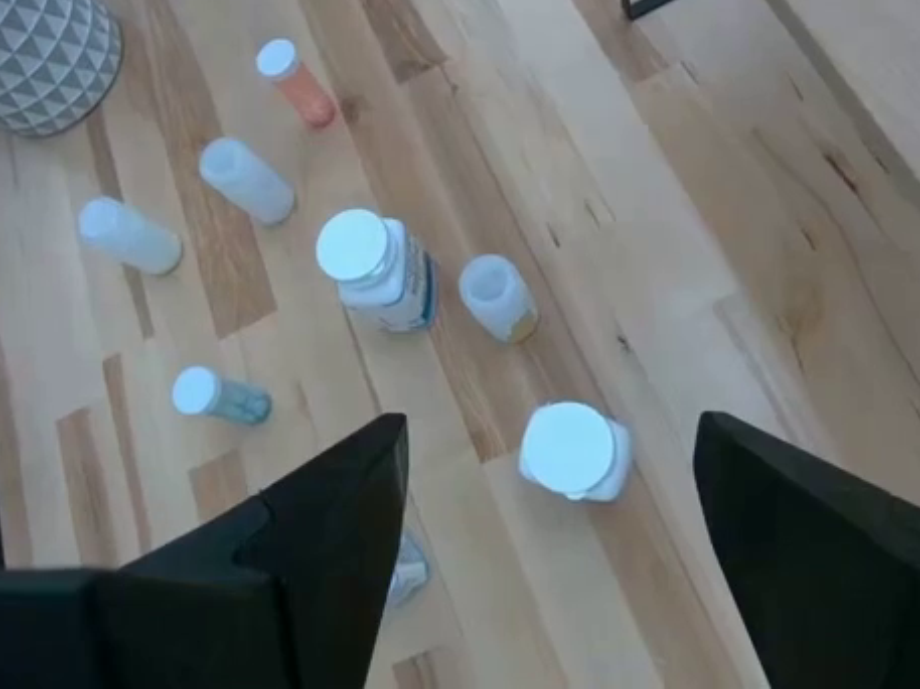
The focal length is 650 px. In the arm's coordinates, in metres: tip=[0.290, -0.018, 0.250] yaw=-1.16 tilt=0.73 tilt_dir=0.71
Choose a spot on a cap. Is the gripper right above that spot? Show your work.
Cap: at (351, 238)
Spot straight below the gripper: (641, 521)
Gap right in the picture ≈ -0.131 m
Gap up in the picture ≈ 0.135 m
Picture right, in the arm's axes = (cos(yaw), sin(yaw)) = (cos(-1.16), sin(-1.16)) = (0.399, -0.917)
Picture up, in the arm's axes = (-sin(yaw), cos(yaw)) = (0.917, 0.399)
Move = gap right · picture right + gap up · picture up = -0.131 · (0.399, -0.917) + 0.135 · (0.917, 0.399) = (0.072, 0.174) m
Goal = tip + move = (0.290, -0.018) + (0.072, 0.174) = (0.362, 0.156) m
Distance to move = √(0.072² + 0.174²) = 0.188 m
Lined up (within 0.02 m)? 0.188 ≥ 0.02, so no
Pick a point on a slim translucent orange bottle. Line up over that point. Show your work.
Slim translucent orange bottle: at (278, 63)
Spot straight below the gripper: (641, 521)
Gap right in the picture ≈ -0.199 m
Gap up in the picture ≈ 0.273 m
Picture right, in the arm's axes = (cos(yaw), sin(yaw)) = (cos(-1.16), sin(-1.16)) = (0.399, -0.917)
Picture up, in the arm's axes = (-sin(yaw), cos(yaw)) = (0.917, 0.399)
Move = gap right · picture right + gap up · picture up = -0.199 · (0.399, -0.917) + 0.273 · (0.917, 0.399) = (0.171, 0.291) m
Goal = tip + move = (0.290, -0.018) + (0.171, 0.291) = (0.461, 0.273) m
Distance to move = √(0.171² + 0.291²) = 0.338 m
Already lined up (within 0.02 m)? 0.338 ≥ 0.02, so no
